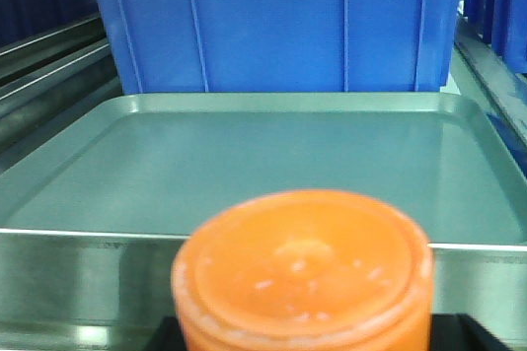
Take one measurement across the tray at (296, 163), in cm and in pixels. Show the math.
Physical size ≈ 35.2 cm
Endpoints: (27, 155), (519, 170)
Apparent size = √((519 − 27)² + (170 − 155)²) = 492 px
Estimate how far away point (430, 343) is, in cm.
9.6
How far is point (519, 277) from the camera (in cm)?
25.0
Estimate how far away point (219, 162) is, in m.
0.386
